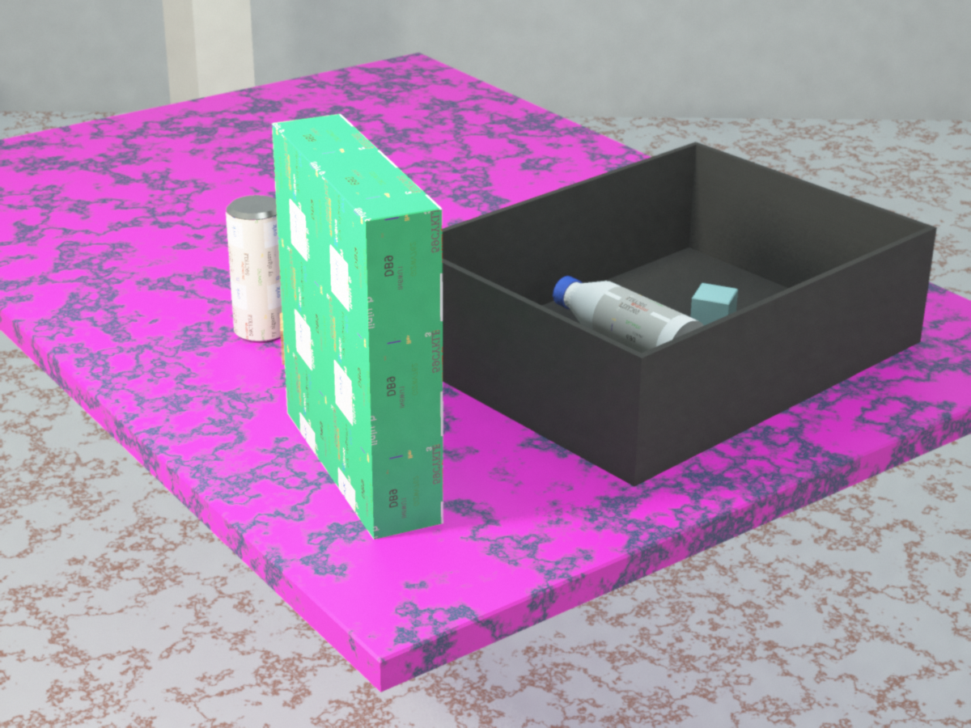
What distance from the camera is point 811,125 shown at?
432.5 centimetres

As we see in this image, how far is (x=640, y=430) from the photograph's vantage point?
139.0 centimetres

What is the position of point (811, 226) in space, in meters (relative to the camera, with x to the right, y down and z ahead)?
(0.325, -0.137, 1.699)

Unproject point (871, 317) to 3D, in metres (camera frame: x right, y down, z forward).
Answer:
(0.355, -0.043, 1.573)

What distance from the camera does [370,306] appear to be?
1245 mm

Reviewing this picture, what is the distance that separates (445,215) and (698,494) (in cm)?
62.3

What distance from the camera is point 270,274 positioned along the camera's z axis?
5.258ft

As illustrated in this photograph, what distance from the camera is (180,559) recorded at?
8.519 feet

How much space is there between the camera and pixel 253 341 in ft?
5.359

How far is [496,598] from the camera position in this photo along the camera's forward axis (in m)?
1.272

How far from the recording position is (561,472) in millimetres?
1431

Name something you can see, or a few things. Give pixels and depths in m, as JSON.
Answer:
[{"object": "bottle", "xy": [622, 314], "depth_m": 1.593}, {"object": "box", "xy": [362, 320], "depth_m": 1.261}]

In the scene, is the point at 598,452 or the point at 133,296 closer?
the point at 598,452

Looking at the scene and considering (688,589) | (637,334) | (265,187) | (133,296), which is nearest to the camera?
(637,334)

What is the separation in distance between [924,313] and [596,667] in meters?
0.913

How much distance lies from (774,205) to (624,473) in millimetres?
437

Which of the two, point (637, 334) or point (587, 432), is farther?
point (637, 334)

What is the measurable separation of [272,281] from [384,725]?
2.823 ft
